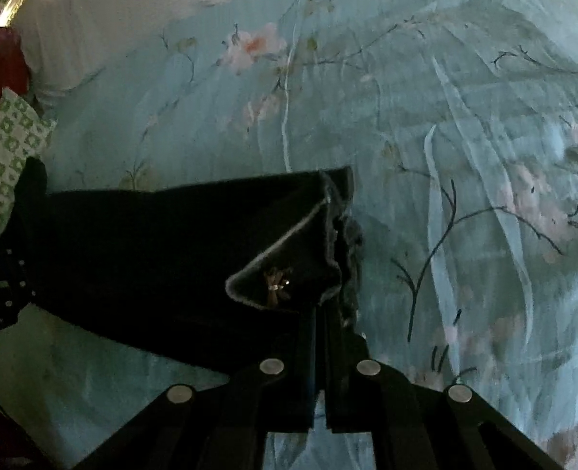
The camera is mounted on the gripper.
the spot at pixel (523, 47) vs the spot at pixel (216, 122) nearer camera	spot at pixel (523, 47)
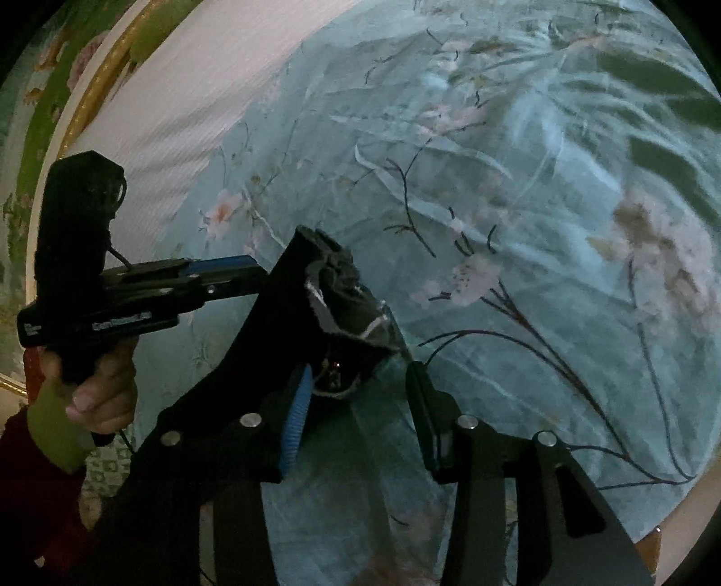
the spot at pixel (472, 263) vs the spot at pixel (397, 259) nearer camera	spot at pixel (472, 263)
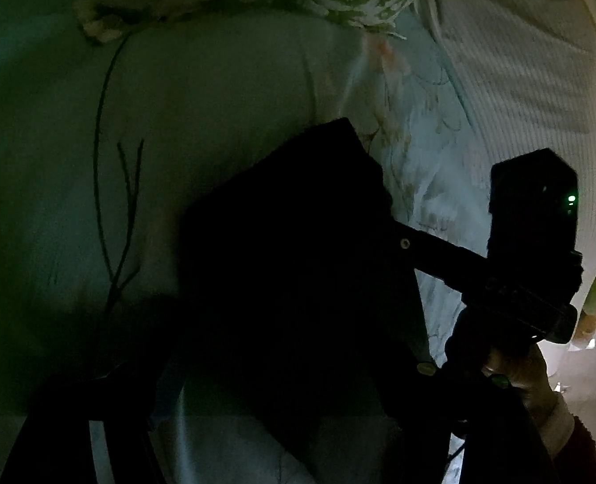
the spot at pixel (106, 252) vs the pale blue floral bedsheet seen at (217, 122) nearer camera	spot at pixel (106, 252)
